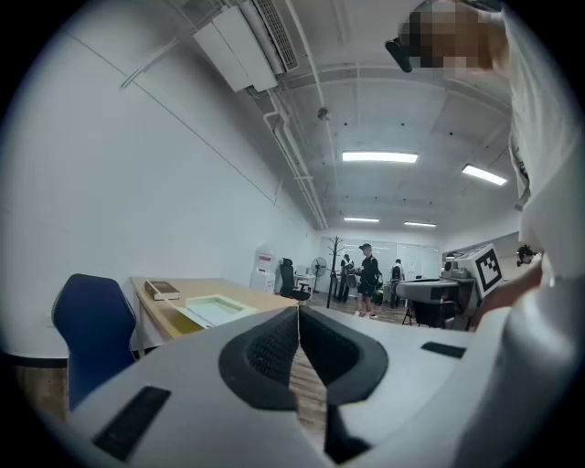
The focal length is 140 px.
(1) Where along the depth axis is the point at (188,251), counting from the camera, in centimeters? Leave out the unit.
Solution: 113.6
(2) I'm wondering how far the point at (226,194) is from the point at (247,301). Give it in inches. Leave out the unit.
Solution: 48.8
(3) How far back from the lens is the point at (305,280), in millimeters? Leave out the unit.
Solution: 3341
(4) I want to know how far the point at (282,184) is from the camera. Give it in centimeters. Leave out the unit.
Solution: 288.7
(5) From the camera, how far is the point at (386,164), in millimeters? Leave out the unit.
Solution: 2759
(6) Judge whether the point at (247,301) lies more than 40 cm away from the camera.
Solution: yes
